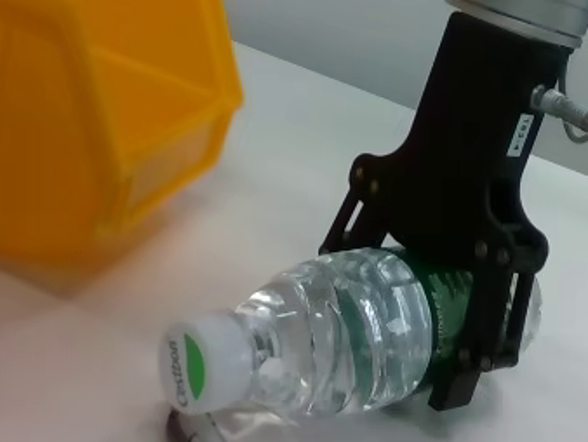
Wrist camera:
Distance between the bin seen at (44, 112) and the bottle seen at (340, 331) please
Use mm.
149 millimetres

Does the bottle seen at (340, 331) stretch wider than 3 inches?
nope

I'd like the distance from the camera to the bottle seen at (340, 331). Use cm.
36.7 centimetres

